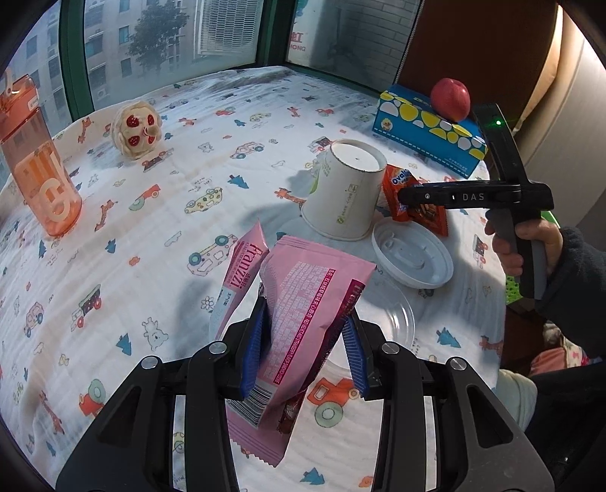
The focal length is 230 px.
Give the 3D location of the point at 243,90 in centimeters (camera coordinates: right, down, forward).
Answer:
(-15.1, -37.9, 46.9)

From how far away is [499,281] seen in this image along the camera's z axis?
0.757 ft

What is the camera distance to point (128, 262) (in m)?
0.181

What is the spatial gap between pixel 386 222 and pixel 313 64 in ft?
3.116

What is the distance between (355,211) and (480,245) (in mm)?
213

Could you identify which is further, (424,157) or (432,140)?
(424,157)

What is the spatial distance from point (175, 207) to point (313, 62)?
0.962 metres

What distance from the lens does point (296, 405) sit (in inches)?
3.55

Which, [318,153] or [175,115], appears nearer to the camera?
[318,153]

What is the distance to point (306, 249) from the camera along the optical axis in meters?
0.117

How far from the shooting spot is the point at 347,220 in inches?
8.56

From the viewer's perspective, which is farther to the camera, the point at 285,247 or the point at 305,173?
the point at 305,173

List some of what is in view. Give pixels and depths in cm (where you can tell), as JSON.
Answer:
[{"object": "cup", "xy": [345, 189], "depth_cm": 19.2}, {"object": "orange bottle", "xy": [38, 170]}, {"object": "clear plastic lid", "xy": [394, 318]}, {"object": "plush toy", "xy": [135, 129], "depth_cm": 22.9}, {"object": "pink Franzzi wrapper", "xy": [303, 295], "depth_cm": 10.3}]

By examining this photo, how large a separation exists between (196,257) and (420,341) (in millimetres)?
220

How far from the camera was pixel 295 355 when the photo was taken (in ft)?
0.307

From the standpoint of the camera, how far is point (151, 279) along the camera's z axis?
178 mm

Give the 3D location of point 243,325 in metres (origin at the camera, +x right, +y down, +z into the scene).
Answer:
(-0.025, 0.033, 0.089)

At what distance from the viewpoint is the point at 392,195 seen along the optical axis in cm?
23.9
